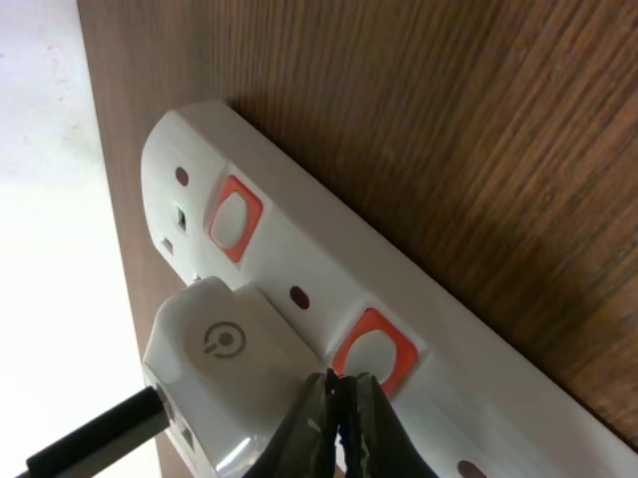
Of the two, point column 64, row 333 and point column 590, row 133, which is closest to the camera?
The nearer one is point column 590, row 133.
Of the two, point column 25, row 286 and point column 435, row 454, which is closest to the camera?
The nearer one is point column 435, row 454.
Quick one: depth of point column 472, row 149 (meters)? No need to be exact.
Looks like 0.09 m.
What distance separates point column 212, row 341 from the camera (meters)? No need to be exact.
It's about 0.10 m away.
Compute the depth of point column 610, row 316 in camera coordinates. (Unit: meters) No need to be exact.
Roughly 0.08 m.
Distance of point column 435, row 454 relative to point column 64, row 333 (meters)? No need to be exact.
Somewhere around 0.33 m.
